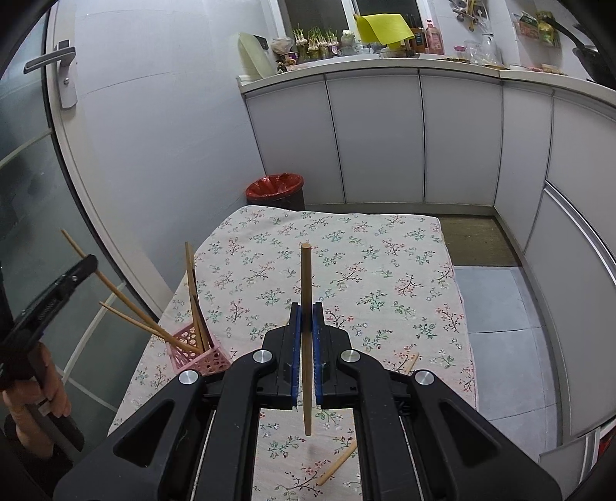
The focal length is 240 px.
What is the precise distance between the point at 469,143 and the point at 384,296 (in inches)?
34.81

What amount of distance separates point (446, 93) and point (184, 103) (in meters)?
1.009

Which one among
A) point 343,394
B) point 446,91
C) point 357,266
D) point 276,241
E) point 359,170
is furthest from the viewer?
point 359,170

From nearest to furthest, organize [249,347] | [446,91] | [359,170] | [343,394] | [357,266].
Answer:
1. [343,394]
2. [249,347]
3. [357,266]
4. [446,91]
5. [359,170]

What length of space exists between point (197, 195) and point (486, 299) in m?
1.086

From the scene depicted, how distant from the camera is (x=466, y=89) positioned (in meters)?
0.641

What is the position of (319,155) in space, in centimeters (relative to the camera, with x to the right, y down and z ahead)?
(5.4, -45.1, 104.5)

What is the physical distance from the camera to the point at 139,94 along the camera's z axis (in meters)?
0.442

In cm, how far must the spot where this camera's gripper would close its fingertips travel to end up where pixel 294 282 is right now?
35.8

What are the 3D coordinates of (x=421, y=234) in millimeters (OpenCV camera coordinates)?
(267, -41, 514)

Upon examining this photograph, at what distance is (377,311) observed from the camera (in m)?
0.389

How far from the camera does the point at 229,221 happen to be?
2.217 ft

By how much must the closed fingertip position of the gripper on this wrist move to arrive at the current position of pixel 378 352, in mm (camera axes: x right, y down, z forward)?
(107, 117, 201)

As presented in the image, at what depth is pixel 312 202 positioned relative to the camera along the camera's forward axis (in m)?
1.223

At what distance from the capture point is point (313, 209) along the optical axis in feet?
4.056

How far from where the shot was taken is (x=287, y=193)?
917 mm

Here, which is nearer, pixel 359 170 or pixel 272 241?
pixel 272 241

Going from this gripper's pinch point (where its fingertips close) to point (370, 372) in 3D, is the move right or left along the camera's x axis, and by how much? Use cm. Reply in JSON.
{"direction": "right", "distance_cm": 2.1}

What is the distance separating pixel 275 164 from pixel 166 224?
0.674 metres

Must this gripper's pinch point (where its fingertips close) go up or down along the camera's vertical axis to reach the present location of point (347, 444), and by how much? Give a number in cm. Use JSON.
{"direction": "down", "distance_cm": 20.9}

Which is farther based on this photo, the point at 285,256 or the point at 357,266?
the point at 285,256

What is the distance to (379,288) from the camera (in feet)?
1.405

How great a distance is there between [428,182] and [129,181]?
116.0 centimetres

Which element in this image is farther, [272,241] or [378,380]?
[272,241]

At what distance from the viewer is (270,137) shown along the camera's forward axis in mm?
1047

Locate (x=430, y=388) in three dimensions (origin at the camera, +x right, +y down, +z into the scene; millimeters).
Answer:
(41, 46, 62)
